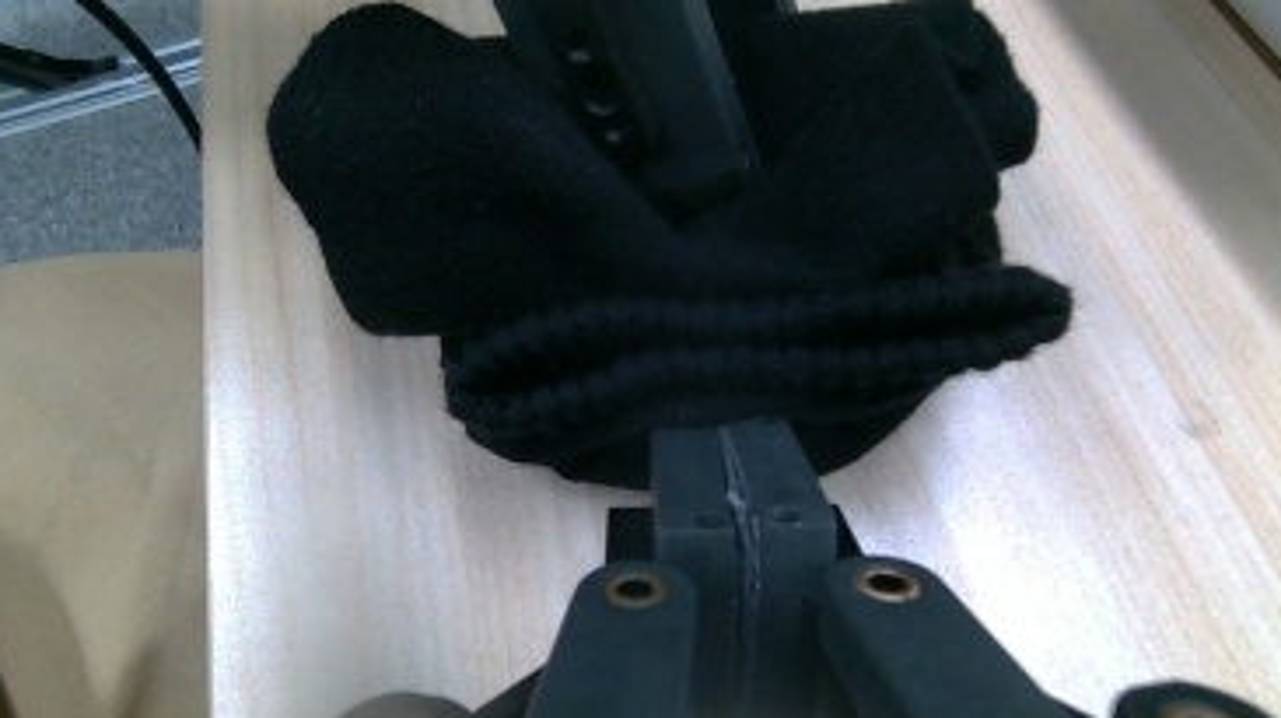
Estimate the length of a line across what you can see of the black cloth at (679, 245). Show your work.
Physical span ≈ 7.7 cm
Endpoints: (319, 243), (998, 248)
Apparent span = √((998 − 319)² + (248 − 243)²) = 679 px
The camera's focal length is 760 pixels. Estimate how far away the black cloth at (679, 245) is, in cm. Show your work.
Distance from the camera = focal length × physical span ÷ apparent span = 760 × 7.7 ÷ 679 = 8.6 cm
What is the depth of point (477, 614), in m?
0.11
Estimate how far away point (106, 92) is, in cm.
105.2
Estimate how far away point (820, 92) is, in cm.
8.8
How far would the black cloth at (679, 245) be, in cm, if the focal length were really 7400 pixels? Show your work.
Distance from the camera = focal length × physical span ÷ apparent span = 7400 × 7.7 ÷ 679 = 83.9 cm
